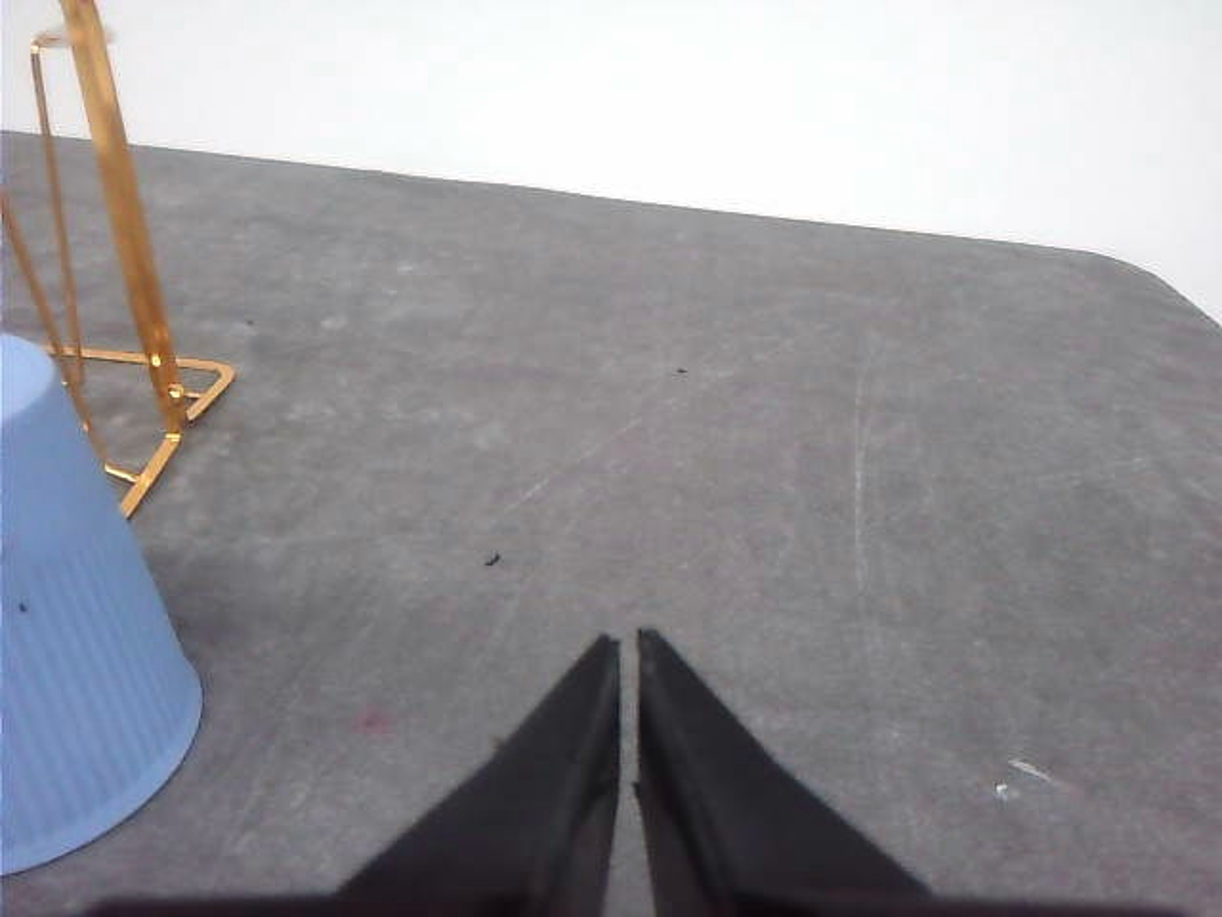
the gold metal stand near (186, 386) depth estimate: 392 millimetres
